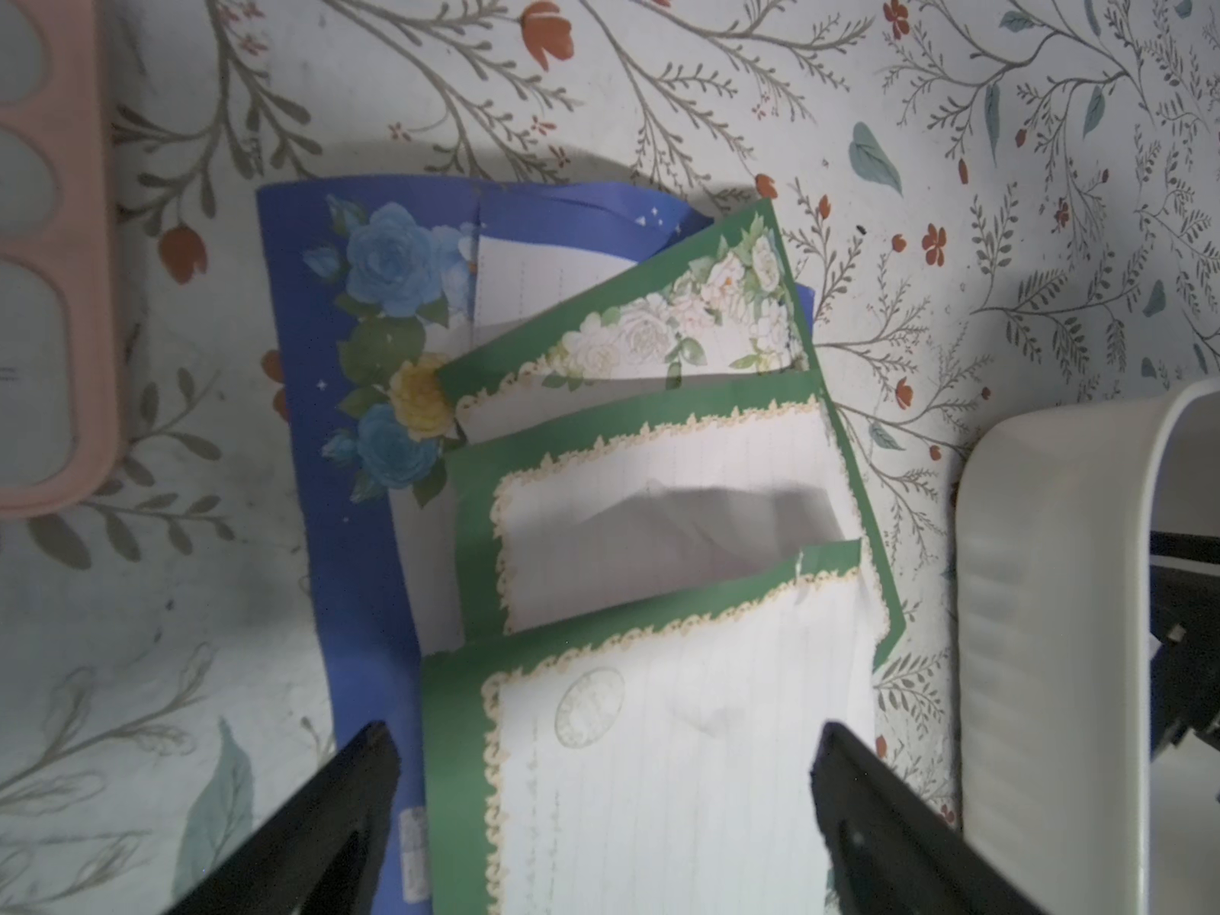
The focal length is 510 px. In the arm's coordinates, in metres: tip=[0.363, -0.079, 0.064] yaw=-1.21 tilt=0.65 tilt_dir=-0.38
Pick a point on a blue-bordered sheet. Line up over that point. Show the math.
Blue-bordered sheet: pixel (347, 444)
Going straight down, the gripper lands at: (554, 693)
Error right in the image ≈ -0.042 m
Error up in the image ≈ 0.053 m
Image right, in the arm's axes = (cos(yaw), sin(yaw)) = (cos(-1.21), sin(-1.21)) = (0.353, -0.936)
Image up, in the arm's axes = (-sin(yaw), cos(yaw)) = (0.936, 0.353)
Move = error right × image right + error up × image up = -0.042 × (0.353, -0.936) + 0.053 × (0.936, 0.353) = (0.035, 0.058) m
Goal = tip + move = (0.363, -0.079) + (0.035, 0.058) = (0.398, -0.021) m
Distance to move = √(0.035² + 0.058²) = 0.068 m
Lined up before moving (within 0.02 m)? 0.068 ≥ 0.02, so no
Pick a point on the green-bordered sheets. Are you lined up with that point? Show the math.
Green-bordered sheets: pixel (662, 515)
Going straight down, the gripper lands at: (554, 693)
Error right in the image ≈ 0.036 m
Error up in the image ≈ 0.036 m
Image right, in the arm's axes = (cos(yaw), sin(yaw)) = (cos(-1.21), sin(-1.21)) = (0.353, -0.936)
Image up, in the arm's axes = (-sin(yaw), cos(yaw)) = (0.936, 0.353)
Move = error right × image right + error up × image up = 0.036 × (0.353, -0.936) + 0.036 × (0.936, 0.353) = (0.046, -0.021) m
Goal = tip + move = (0.363, -0.079) + (0.046, -0.021) = (0.409, -0.100) m
Distance to move = √(0.046² + (-0.021)²) = 0.051 m
Lined up (within 0.02 m)? 0.051 ≥ 0.02, so no
